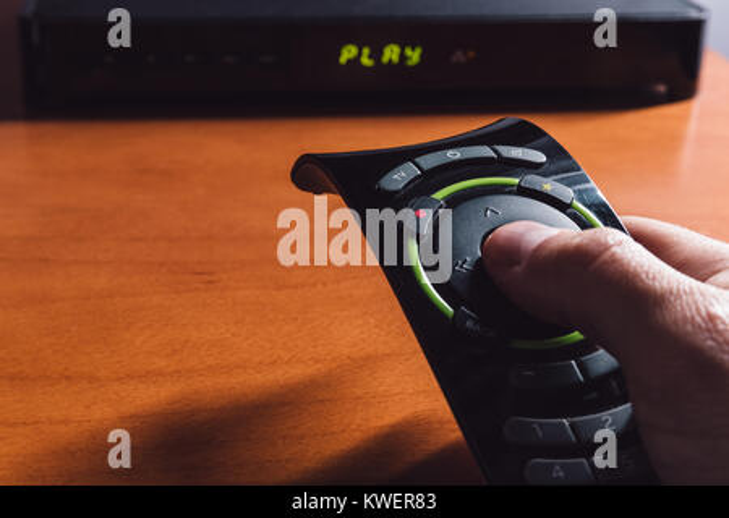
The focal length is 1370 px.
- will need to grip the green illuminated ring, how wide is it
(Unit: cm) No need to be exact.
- 4 centimetres
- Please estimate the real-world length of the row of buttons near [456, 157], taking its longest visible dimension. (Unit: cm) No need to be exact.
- 4 centimetres
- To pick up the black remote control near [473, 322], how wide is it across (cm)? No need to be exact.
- 5 centimetres
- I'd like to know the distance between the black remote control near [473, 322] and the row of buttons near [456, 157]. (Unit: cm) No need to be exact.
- 5 centimetres
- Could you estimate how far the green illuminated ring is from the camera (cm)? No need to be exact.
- 30 centimetres
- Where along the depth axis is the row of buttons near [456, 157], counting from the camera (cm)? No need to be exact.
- 33 centimetres
